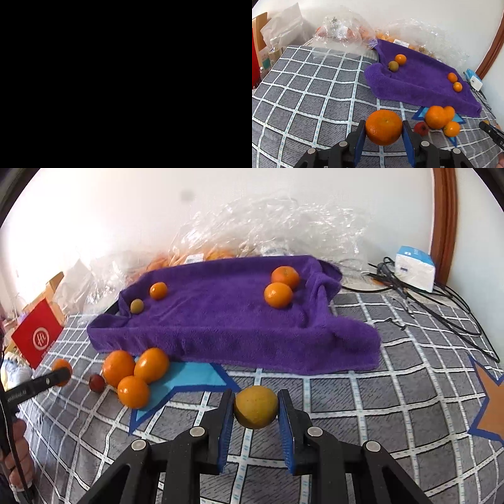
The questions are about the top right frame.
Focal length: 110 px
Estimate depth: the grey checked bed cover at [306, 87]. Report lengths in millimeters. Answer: ~149 mm
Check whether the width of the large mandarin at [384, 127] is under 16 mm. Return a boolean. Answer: false
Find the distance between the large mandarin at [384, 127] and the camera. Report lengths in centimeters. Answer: ~9.9 cm
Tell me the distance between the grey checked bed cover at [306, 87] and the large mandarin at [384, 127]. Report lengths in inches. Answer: ~5.8 in
